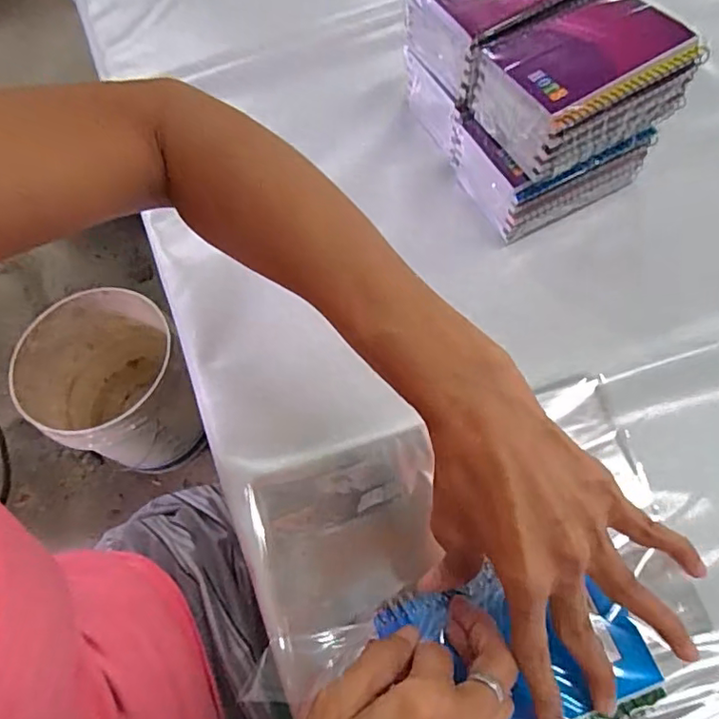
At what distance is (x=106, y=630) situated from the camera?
391 millimetres

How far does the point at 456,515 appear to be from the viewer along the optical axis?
26.2cm

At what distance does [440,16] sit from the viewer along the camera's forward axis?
0.447 m

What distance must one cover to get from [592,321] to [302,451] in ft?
0.801

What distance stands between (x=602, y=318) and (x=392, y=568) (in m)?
0.249

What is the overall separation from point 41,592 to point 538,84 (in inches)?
16.79

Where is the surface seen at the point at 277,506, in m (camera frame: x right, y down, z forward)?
(-0.058, 0.104, 0.402)

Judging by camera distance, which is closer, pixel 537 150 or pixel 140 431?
pixel 537 150

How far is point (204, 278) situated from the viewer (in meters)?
0.516

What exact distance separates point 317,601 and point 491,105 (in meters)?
0.381

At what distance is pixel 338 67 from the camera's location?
58.6 centimetres

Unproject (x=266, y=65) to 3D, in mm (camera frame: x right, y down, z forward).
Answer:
(-97, -309, 611)

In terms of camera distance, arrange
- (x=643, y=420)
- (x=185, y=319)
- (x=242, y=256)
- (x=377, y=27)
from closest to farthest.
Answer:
1. (x=242, y=256)
2. (x=643, y=420)
3. (x=185, y=319)
4. (x=377, y=27)

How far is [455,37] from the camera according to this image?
440 mm

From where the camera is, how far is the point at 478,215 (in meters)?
0.495

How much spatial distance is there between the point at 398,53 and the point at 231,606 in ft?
1.780

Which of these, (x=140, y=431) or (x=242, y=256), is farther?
(x=140, y=431)

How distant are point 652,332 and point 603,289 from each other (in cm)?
5.2

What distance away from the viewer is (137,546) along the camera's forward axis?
0.530m

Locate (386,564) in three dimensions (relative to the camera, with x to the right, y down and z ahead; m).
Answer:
(0.019, 0.139, 0.383)

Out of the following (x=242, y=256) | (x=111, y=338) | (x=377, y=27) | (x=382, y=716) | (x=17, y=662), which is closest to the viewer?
(x=382, y=716)

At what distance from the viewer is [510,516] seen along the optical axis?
244mm

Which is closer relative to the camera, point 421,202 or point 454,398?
point 454,398
